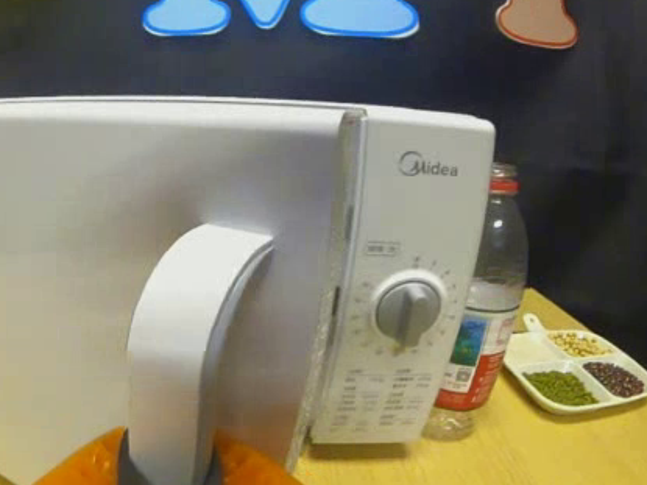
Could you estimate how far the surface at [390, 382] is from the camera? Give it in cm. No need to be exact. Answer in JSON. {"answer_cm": 30}
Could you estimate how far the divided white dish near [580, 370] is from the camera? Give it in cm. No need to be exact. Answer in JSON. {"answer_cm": 44}
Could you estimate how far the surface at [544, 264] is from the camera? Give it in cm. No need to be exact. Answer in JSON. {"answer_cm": 72}
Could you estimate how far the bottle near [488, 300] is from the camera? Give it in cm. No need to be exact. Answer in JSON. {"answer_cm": 32}
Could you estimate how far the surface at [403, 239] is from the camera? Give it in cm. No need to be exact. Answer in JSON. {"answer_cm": 27}
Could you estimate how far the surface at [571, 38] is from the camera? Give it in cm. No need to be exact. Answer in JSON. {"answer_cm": 62}
